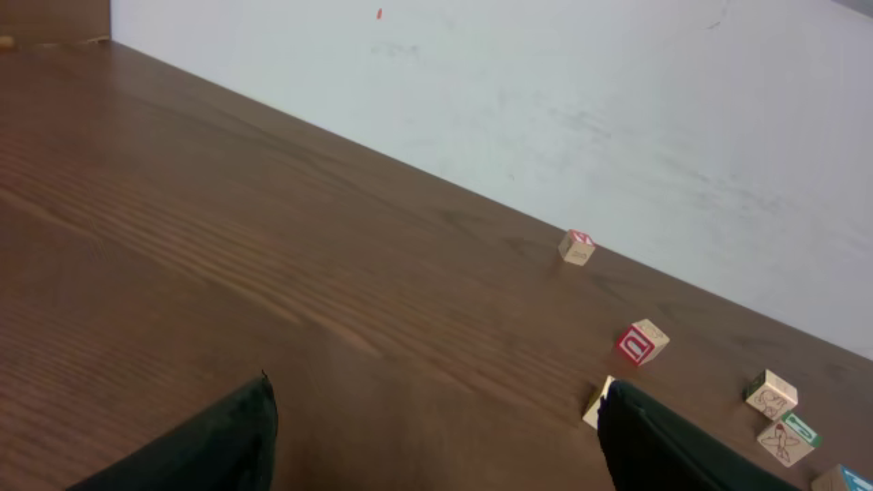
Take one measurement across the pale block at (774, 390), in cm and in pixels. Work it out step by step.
True span ≈ 3.6 cm
Edges: (761, 410), (783, 379)
Apparent span = √((783 − 761)² + (410 − 379)²) = 38 px
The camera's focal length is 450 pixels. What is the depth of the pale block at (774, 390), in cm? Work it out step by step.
Distance from the camera = focal length × true span / apparent span = 450 × 3.6 / 38 = 42.6 cm
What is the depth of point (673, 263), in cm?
61.1
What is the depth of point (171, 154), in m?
0.430
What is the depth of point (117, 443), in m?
0.212
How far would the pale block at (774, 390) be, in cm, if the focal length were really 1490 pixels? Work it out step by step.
Distance from the camera = focal length × true span / apparent span = 1490 × 3.6 / 38 = 141.2 cm
